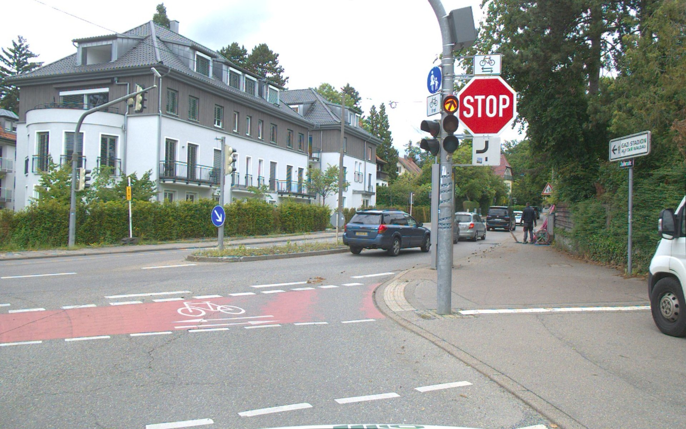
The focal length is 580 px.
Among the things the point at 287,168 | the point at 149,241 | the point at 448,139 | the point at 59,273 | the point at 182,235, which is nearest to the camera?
the point at 448,139

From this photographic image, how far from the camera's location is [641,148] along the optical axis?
13171mm

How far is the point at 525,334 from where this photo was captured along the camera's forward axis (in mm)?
7377

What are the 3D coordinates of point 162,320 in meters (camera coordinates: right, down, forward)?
(-2.58, 1.45, 8.00)

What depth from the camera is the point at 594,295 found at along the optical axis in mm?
10655

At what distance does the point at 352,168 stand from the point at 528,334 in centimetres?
5555

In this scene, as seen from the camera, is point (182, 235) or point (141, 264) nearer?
point (141, 264)

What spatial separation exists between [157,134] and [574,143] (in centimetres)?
2486

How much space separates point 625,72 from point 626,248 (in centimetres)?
459

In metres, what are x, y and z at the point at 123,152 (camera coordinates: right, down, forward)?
(-13.98, -3.47, 35.84)

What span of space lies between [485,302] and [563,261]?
8145mm

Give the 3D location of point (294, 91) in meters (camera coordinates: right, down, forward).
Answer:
(-6.32, -13.42, 67.86)

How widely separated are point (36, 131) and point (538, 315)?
1357 inches

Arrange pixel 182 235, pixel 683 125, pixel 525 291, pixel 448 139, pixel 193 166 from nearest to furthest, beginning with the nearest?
1. pixel 448 139
2. pixel 525 291
3. pixel 683 125
4. pixel 182 235
5. pixel 193 166

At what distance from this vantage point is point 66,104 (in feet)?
125

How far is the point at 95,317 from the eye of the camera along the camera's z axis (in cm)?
818

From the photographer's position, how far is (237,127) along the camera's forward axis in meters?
43.5

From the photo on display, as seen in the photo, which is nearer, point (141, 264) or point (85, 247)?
point (141, 264)

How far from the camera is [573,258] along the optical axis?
17.6m

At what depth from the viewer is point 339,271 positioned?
14.8 meters

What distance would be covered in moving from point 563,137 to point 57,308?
16341mm

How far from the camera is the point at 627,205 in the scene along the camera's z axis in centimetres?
1472

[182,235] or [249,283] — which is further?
[182,235]
